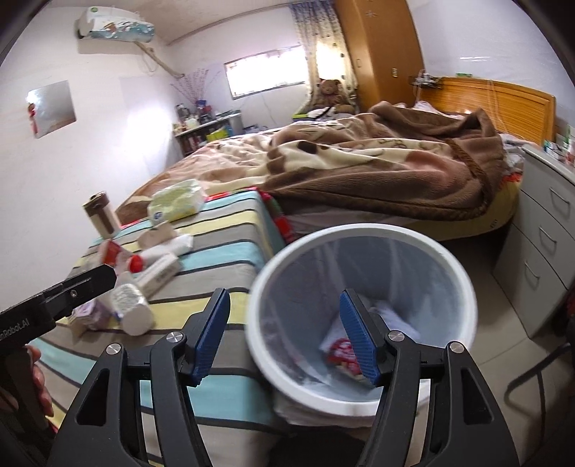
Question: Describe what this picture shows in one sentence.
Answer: Black gripper fingers reach into a bedroom with a large round white tub, a striped table covered in small items, and a bed with a brown patterned blanket.

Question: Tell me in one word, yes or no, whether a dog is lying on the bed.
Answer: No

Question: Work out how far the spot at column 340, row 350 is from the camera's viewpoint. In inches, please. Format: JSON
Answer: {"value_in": 10.3}

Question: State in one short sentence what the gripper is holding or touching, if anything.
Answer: The gripper doesn't appear to be holding anything.

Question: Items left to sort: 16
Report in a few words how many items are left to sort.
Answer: 16 items left

